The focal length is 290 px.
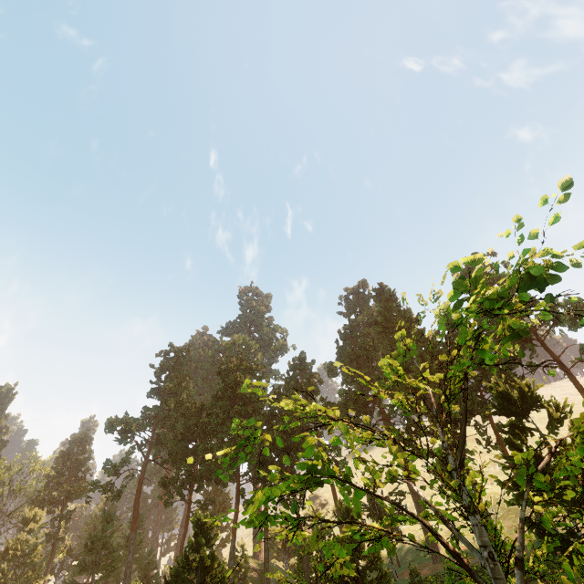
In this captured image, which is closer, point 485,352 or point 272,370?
point 485,352

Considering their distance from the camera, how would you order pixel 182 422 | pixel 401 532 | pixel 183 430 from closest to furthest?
pixel 401 532, pixel 183 430, pixel 182 422

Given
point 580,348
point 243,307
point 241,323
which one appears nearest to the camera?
point 580,348

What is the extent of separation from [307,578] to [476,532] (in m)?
34.0

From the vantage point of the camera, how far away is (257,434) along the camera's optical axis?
294 inches

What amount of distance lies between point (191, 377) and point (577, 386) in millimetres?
53495

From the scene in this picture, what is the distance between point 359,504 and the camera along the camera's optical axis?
729 cm

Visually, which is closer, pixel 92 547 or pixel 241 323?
pixel 92 547

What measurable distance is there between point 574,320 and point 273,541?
50.7 meters

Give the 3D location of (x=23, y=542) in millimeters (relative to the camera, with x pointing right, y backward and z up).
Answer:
(-35950, -39062, -33508)

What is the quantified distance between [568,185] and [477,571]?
3413 centimetres

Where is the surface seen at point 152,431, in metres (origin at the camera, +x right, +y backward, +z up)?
(-21.80, -45.75, -21.80)

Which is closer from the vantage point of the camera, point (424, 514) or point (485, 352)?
point (485, 352)

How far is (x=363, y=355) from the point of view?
145 ft

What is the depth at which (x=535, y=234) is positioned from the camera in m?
5.39

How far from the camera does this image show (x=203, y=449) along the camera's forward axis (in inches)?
1474

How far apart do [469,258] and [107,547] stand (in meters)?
57.3

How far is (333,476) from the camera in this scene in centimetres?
709

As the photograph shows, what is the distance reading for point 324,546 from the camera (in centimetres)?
771

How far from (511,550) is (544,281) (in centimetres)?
692

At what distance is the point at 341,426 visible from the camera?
23.8ft

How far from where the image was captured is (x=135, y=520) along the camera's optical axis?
37.7 m

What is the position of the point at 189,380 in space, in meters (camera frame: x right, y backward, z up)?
(-17.91, -50.94, -15.52)
